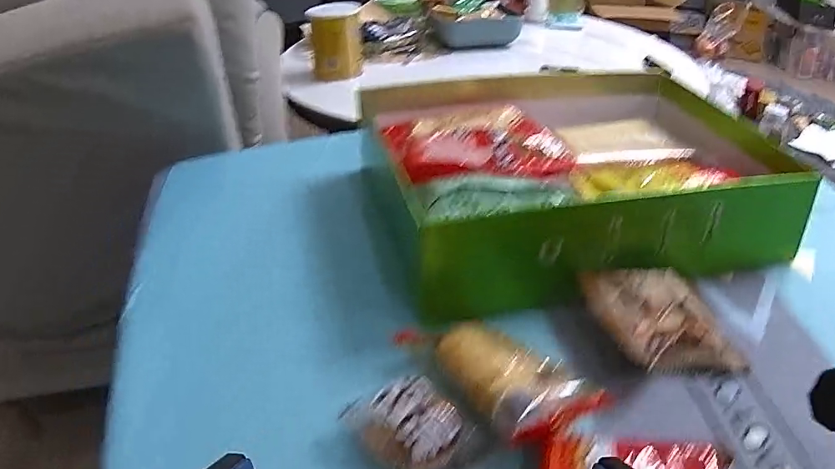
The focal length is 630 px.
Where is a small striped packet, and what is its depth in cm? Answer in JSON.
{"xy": [415, 428], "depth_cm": 25.7}
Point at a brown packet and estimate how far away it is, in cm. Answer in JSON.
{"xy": [655, 317], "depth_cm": 32.0}
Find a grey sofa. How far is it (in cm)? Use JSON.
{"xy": [2, 96], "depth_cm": 39.6}
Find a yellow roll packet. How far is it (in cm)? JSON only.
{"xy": [503, 382], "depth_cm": 26.6}
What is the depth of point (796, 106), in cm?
105.6
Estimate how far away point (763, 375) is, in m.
0.303
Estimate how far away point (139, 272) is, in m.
0.386
